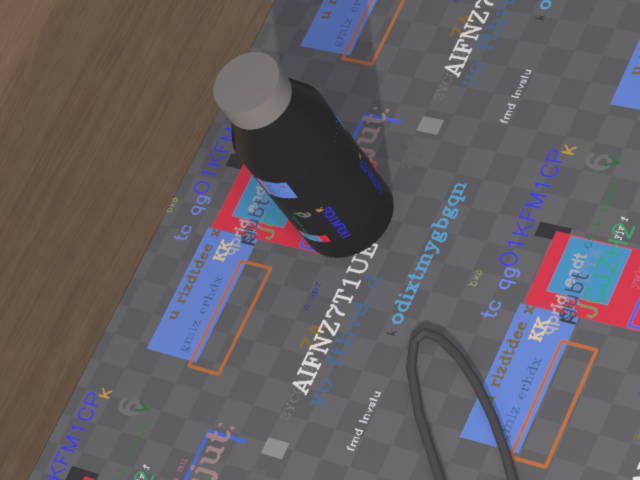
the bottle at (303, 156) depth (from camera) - 1011 millimeters
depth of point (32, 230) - 2262 millimeters
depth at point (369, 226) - 1062 millimeters
